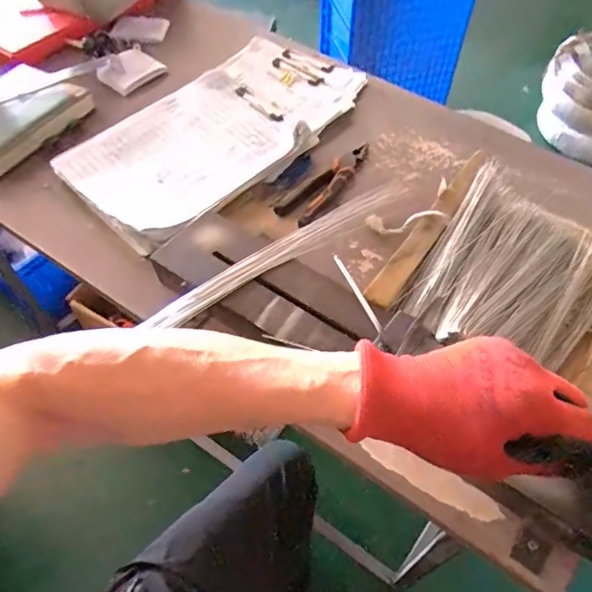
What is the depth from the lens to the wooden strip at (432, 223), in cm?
61.0
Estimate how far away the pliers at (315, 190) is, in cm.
71.6
